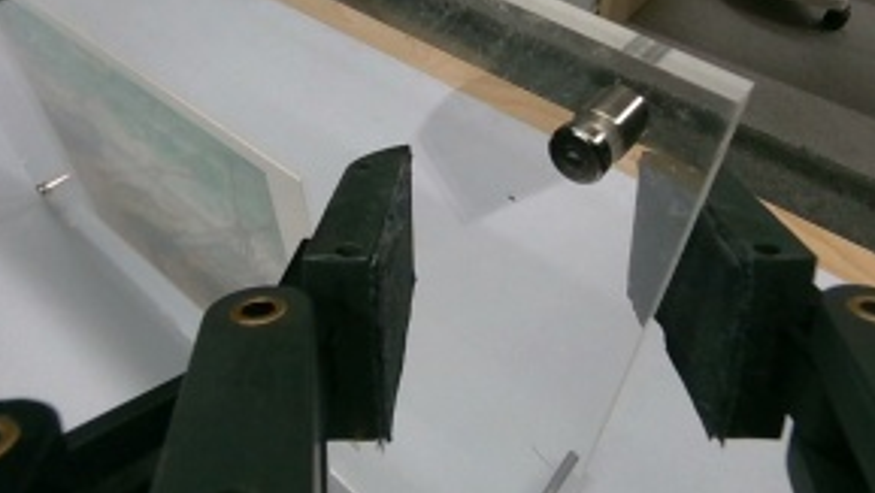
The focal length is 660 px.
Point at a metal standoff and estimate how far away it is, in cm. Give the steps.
Location: (594, 134)
Endpoints: (560, 172), (637, 95)
Size in pixels = √((637 − 560)² + (172 − 95)²) = 109 px
Real size ≈ 1.3 cm
Distance = focal length × real size / size in pixels = 660 × 1.3 / 109 = 7.9 cm
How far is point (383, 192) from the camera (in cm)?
8.6
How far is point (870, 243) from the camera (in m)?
1.159
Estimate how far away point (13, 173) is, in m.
0.381
